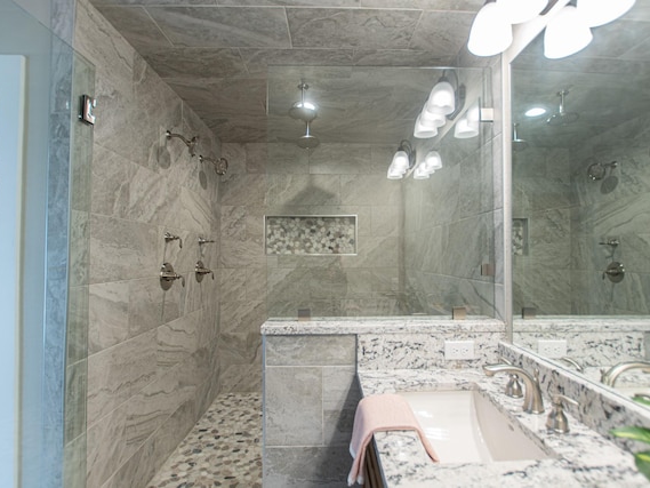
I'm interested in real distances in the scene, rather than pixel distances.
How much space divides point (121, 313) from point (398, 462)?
165 centimetres

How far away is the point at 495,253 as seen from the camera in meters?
1.57

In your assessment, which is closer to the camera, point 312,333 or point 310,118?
point 312,333

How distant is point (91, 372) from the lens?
1.61 m

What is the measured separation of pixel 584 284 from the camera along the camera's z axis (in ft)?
3.46

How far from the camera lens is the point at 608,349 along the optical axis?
3.08ft

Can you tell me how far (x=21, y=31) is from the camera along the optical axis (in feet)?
4.53

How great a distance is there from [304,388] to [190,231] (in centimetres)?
177

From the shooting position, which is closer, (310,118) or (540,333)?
(540,333)

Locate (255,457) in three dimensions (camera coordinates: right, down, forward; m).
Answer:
(-0.46, 1.44, 2.27)

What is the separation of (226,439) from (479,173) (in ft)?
8.35

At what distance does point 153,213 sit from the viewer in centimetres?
219

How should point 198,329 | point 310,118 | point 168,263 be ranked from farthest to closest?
point 198,329, point 168,263, point 310,118

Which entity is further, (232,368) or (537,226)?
(232,368)

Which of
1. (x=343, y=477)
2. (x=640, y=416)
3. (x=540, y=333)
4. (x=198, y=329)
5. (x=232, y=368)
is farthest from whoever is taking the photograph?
(x=232, y=368)

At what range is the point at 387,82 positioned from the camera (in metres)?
1.79

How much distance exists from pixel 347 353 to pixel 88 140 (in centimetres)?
155

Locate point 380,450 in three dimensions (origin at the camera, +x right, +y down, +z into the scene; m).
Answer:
(0.15, 0.54, 0.86)

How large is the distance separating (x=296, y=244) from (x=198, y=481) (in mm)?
1580

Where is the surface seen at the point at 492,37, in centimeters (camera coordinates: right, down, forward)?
(68, -83, 130)

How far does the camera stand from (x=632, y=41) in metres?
0.87

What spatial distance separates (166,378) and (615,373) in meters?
2.43

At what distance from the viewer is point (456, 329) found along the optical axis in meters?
1.50
